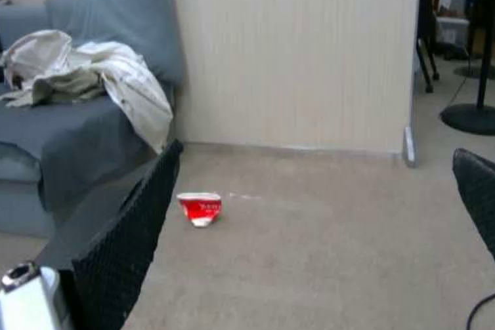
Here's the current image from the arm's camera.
> How long is it, the crushed red cup (cm)? Roughly is fine. Digits only.
13
> How far from the camera would you say the crushed red cup is (cm)? Roughly is fine. Digits only.
111
